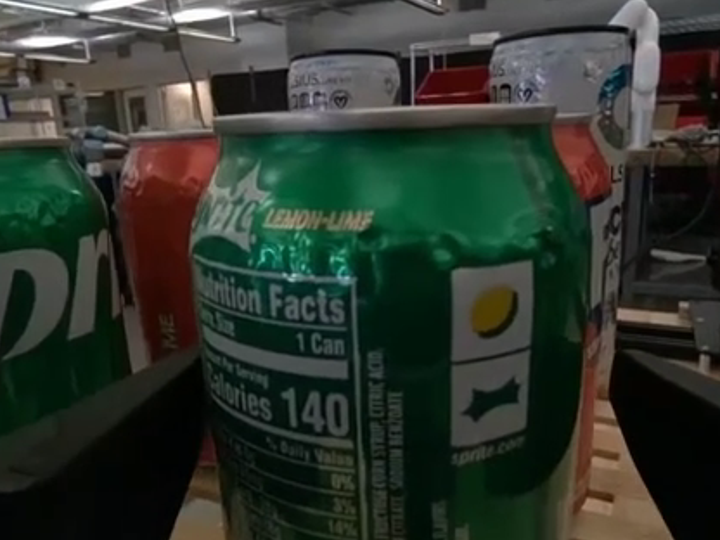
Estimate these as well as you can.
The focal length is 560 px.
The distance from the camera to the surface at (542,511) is 9 centimetres.
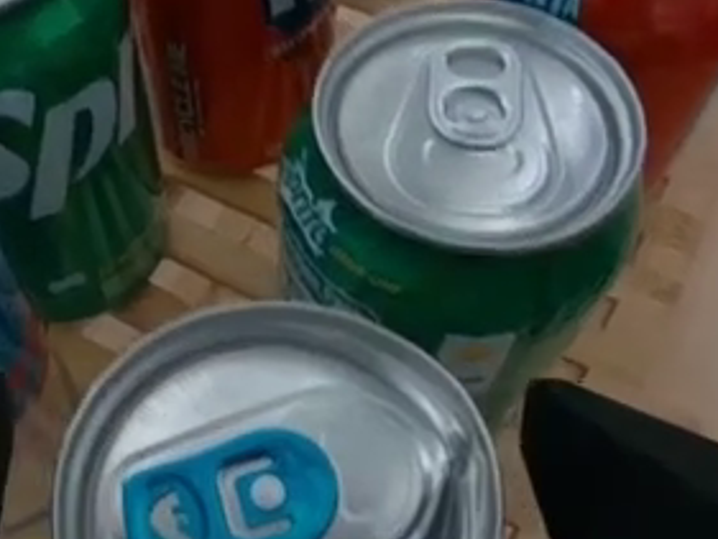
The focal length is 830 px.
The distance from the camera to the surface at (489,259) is 14 centimetres.
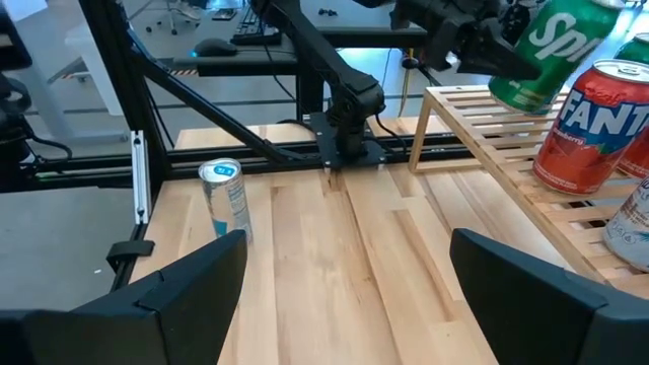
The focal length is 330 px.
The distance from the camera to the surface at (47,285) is 128 centimetres.
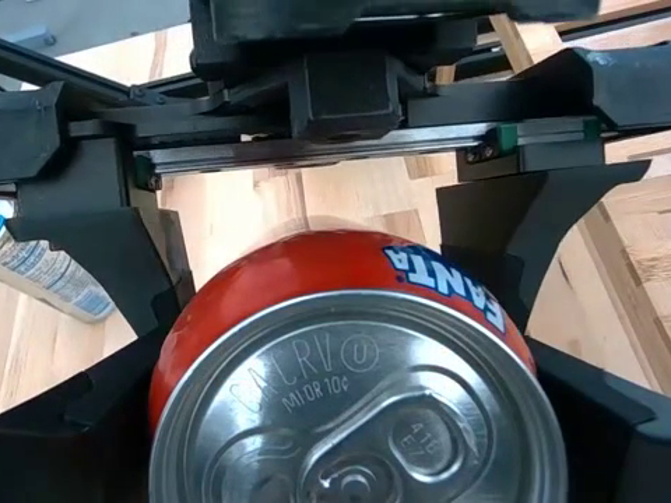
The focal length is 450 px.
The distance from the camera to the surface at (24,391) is 35 centimetres.
